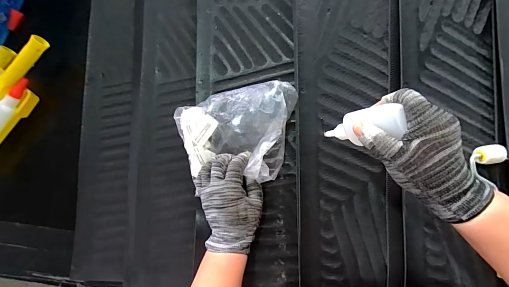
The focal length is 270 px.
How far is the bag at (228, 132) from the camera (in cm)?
39.8
